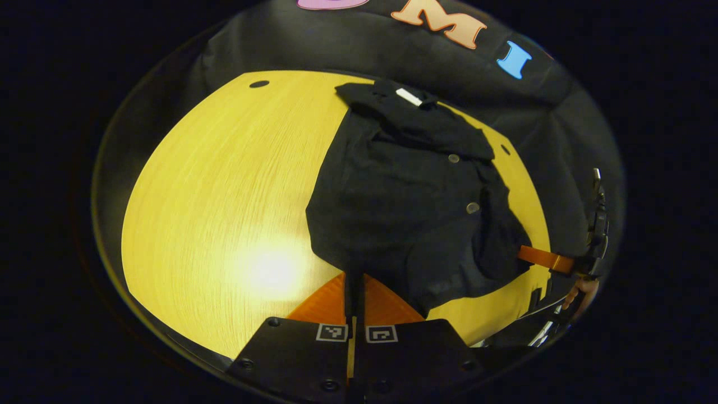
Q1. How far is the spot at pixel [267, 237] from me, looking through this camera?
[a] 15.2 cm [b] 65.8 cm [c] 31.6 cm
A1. a

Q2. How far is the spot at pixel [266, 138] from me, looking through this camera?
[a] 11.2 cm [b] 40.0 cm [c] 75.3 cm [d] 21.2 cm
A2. d

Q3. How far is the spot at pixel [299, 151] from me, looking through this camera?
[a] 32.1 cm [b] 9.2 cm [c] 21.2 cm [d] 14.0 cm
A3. c

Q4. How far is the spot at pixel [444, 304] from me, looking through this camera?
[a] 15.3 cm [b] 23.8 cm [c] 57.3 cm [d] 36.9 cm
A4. a

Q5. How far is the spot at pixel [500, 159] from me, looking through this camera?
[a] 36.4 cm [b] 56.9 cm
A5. a

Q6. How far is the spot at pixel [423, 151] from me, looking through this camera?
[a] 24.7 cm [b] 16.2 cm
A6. a

